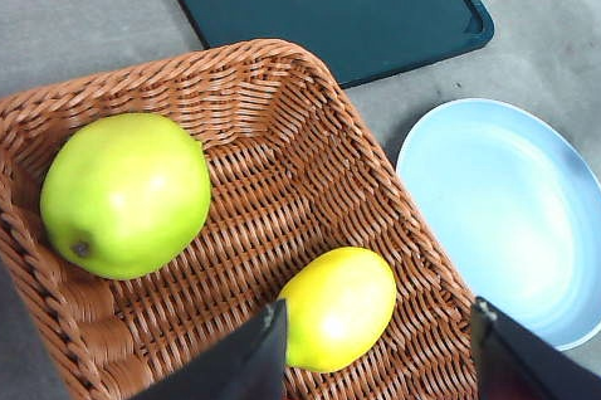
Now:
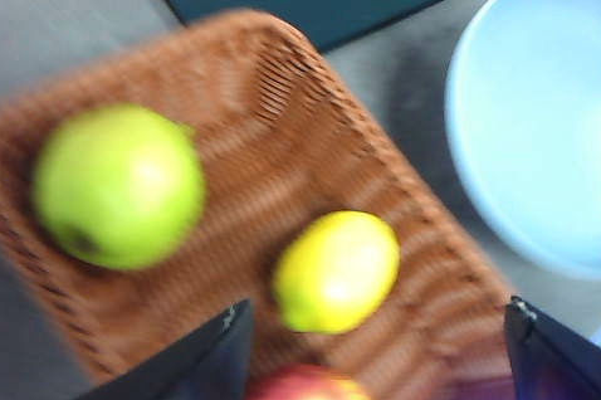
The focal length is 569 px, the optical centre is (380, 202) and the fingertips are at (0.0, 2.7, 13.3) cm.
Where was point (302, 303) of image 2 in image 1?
[298, 336]
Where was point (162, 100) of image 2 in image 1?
[178, 113]
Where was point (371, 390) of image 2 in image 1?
out of view
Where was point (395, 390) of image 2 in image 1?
out of view
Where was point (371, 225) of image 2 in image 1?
[375, 263]
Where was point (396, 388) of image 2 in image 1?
out of view
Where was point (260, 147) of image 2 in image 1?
[268, 173]
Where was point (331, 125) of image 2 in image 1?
[343, 159]
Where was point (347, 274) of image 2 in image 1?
[349, 311]
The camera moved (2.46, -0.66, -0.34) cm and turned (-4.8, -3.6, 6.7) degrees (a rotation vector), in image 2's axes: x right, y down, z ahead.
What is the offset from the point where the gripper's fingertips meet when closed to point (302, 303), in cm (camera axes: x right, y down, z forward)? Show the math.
Same point in image 1: (298, 336)
Lens distortion: small
Corrected for the turn = (298, 336) rotated by (4.8, 3.6, -6.7) degrees = (348, 292)
Disparity in x = 348 - 302 = 46 px
Pixels from centre = 348 - 380 = -32 px
Depth = (focal length × move right - pixels from centre × move ahead) / disparity = (569 × 2.46 - (-32) × (-0.34)) / 46 = (1399.74 - 10.88) / 46 = 1388.86 / 46 = 30.2 cm
Right of the camera = (x - centre x) × depth / focal length = (302 - 380) × 30.2 / 569 = -4.1 cm
Down from the camera = (y - centre y) × depth / focal length = (303 - 202) × 30.2 / 569 = 5.4 cm
From the fingertips = (right, down, depth) - fingertips = (-4.1, 5.4, 30.2) - (0.0, 2.7, 13.3) = (-4.1, 2.7, 16.9) cm
Would closing now pinch that exact spot? no
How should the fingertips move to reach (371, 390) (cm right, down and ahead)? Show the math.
Same point in image 1: out of view, so can't triangulate
Depth ≈ 33.9 cm
Right of the camera = (x - centre x) × depth / focal length = (371 - 380) × 33.9 / 569 = -0.5 cm
Down from the camera = (y - centre y) × depth / focal length = (390 - 202) × 33.9 / 569 = 11.2 cm
From the fingertips = (right, down, depth) - fingertips = (-0.5, 11.2, 33.9) - (0.0, 2.7, 13.3) = (-0.5, 8.5, 20.6) cm
Would closing now pinch that exact spot? no
